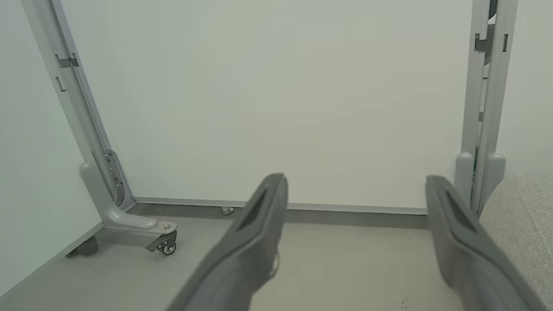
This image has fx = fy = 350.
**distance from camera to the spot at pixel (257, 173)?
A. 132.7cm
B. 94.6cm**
B.

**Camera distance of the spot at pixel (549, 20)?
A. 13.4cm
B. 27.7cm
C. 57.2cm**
C.

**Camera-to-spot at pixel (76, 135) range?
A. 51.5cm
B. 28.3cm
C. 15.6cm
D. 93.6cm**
D.

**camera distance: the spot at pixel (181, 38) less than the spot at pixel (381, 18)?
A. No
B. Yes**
A.

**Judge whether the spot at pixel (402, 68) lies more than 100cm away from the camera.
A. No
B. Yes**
A.

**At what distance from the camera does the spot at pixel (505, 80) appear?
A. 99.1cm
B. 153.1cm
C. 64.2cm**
C.

